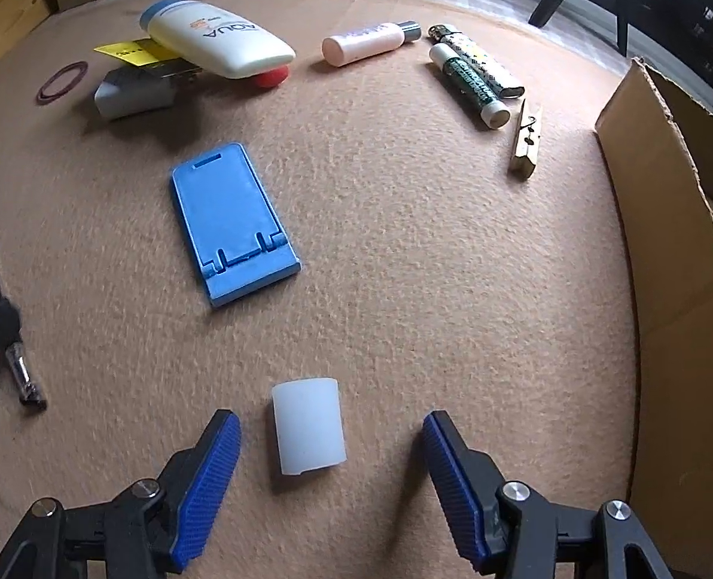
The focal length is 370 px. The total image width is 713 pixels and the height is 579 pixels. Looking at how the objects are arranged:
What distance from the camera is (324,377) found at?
12.2cm

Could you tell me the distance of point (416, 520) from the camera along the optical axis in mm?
105

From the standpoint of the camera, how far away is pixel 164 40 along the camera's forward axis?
0.147 m

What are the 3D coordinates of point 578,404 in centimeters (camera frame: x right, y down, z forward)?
(9.0, 4.4, 12.4)

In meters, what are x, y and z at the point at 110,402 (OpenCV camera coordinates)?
(-0.093, 0.041, 0.112)

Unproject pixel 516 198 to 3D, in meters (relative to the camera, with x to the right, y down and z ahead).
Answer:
(0.076, -0.044, 0.159)

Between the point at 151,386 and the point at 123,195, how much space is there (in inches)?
3.75

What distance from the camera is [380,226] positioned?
0.482 ft

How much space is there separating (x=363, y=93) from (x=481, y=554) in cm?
20.3

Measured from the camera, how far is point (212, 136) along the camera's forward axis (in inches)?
6.43

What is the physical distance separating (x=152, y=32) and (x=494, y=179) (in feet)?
0.685

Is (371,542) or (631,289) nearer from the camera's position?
(371,542)

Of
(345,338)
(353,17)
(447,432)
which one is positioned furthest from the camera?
(353,17)

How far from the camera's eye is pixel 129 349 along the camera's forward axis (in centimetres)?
12.1

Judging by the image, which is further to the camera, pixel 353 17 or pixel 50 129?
pixel 353 17

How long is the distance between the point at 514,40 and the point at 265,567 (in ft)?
1.188

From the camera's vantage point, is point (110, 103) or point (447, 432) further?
point (110, 103)

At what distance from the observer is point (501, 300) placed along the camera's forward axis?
0.454ft

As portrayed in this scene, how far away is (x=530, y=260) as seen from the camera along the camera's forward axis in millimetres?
147

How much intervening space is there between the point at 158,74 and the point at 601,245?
237 millimetres

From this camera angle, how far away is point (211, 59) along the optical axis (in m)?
0.131

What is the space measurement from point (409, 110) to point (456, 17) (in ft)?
0.511

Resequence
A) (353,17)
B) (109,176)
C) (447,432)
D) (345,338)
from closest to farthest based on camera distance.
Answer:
(447,432)
(345,338)
(109,176)
(353,17)
